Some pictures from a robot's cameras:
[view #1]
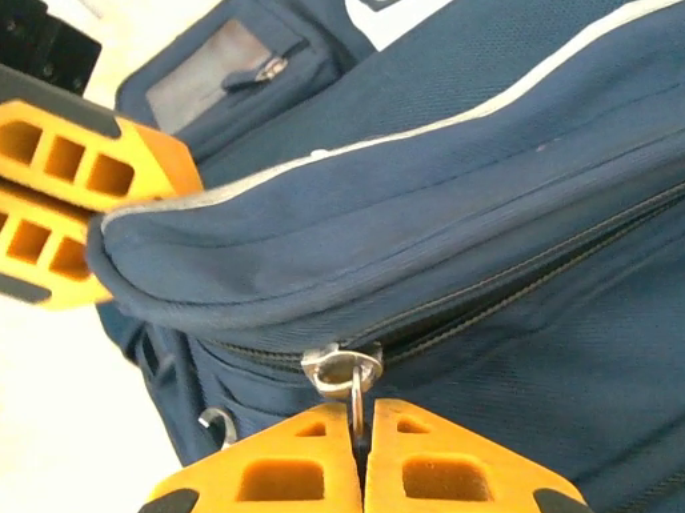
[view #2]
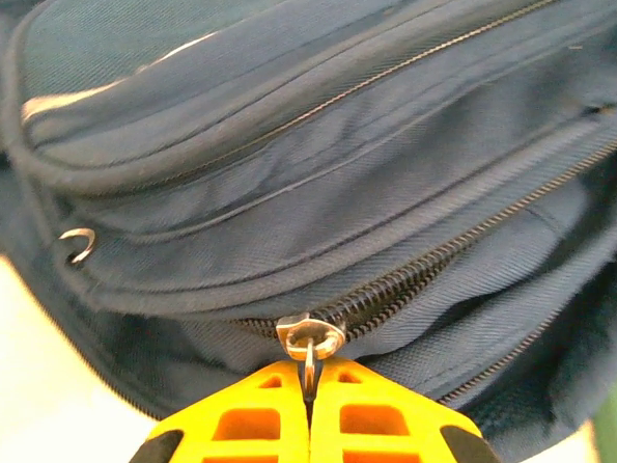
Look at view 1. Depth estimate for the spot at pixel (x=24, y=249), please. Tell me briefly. 13.4 cm or so.
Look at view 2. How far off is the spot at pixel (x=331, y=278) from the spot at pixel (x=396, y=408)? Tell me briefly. Straight line: 2.7 cm.
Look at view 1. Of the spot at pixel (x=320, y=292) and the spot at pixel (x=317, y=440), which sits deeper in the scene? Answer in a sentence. That's the spot at pixel (x=320, y=292).
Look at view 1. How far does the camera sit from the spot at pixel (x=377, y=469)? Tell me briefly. Roughly 6.8 cm from the viewpoint.
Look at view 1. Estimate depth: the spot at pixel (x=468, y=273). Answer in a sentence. The spot at pixel (x=468, y=273) sits about 11.2 cm away.
